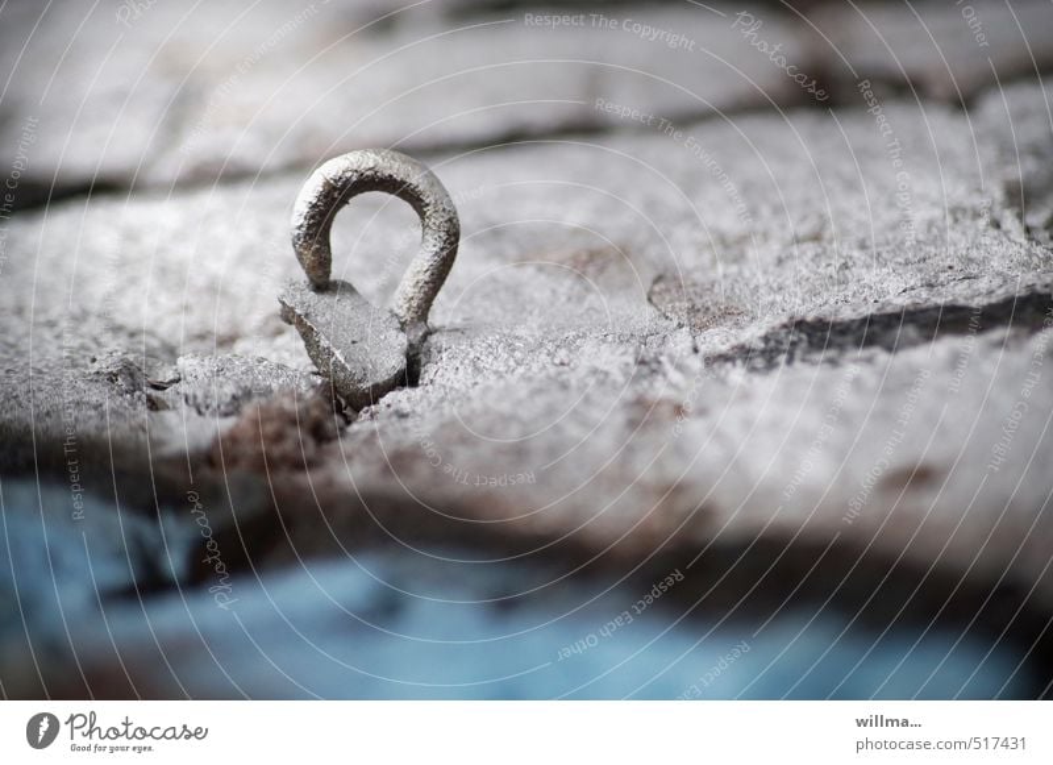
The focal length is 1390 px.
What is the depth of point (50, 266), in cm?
23.8
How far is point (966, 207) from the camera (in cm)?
22.7
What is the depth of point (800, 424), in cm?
17.4
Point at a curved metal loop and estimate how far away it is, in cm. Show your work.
Position in the image: (390, 182)
Edges: (308, 178), (450, 266)
Span in the image = √((450 - 308)² + (266 - 178)²) = 167 px
Physical span ≈ 2.2 cm
Depth = focal length × physical span / span in the image = 1390 × 2.2 / 167 = 18.3 cm
